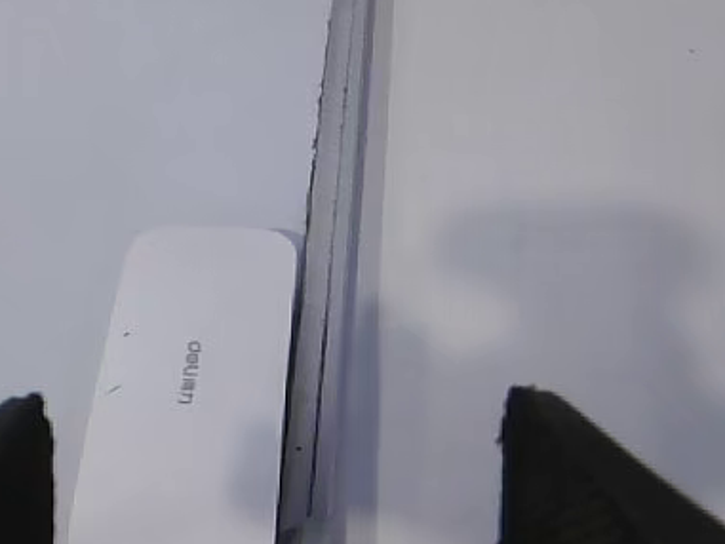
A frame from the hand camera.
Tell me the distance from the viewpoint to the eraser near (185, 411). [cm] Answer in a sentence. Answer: Measured from the camera, the eraser near (185, 411) is 28.9 centimetres away.
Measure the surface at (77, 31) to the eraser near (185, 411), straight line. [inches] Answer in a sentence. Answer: Measured in 3D, the distance from the surface at (77, 31) to the eraser near (185, 411) is 9.1 inches.
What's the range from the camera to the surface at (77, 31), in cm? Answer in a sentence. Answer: The surface at (77, 31) appears at a camera distance of 43.6 centimetres.
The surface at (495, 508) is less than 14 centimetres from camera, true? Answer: no
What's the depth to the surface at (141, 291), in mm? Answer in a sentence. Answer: The surface at (141, 291) appears at a camera distance of 317 millimetres.
